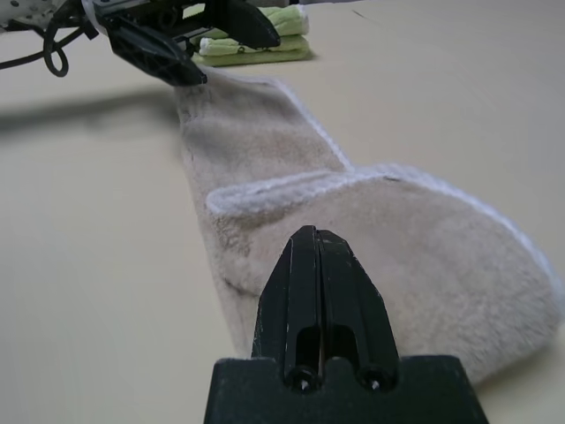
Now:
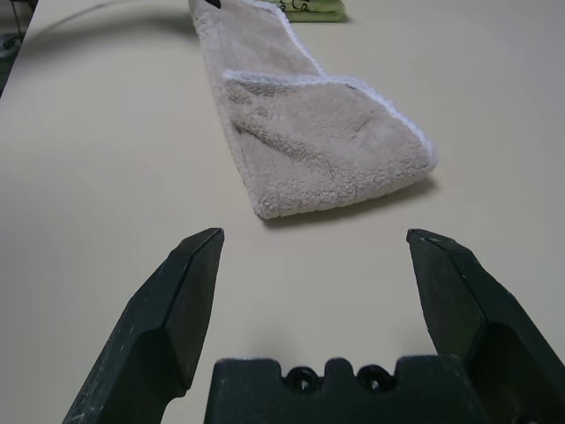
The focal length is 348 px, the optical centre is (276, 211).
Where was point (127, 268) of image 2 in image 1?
out of view
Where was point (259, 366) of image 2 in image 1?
on the gripper
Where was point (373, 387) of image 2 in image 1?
on the gripper
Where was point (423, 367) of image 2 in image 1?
on the gripper
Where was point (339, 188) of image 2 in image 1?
hidden
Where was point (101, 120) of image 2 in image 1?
[41, 257]
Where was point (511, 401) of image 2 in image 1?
on the gripper
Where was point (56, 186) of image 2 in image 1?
out of view
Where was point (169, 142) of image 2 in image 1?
[135, 290]
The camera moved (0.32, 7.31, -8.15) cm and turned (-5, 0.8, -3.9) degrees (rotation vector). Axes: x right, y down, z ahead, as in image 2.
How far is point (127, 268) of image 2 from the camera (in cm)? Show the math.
Same point in image 1: out of view, so can't triangulate
Estimated depth ≈ 18.7 cm
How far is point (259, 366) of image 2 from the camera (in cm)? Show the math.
Same point in image 1: it moves with the camera, so can't triangulate
Estimated depth ≈ 6.3 cm
